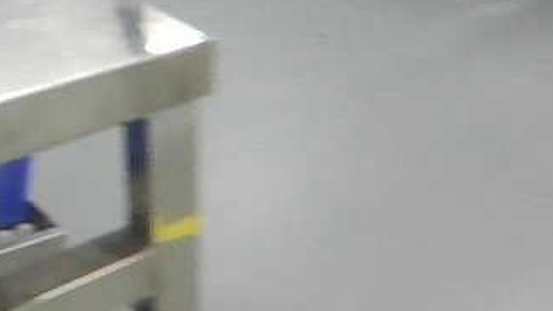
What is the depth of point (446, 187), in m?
1.781
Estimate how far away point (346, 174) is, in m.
1.856
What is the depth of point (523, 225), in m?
1.634
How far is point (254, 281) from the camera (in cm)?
150.7
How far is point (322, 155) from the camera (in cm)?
193.3
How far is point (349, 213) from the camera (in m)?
1.700
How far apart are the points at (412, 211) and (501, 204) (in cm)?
18.4
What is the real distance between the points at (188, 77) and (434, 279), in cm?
113.0
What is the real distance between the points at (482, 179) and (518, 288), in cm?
37.1
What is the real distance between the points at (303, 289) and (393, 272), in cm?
17.1
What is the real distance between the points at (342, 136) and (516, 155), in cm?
39.9
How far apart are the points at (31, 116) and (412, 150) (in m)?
1.565
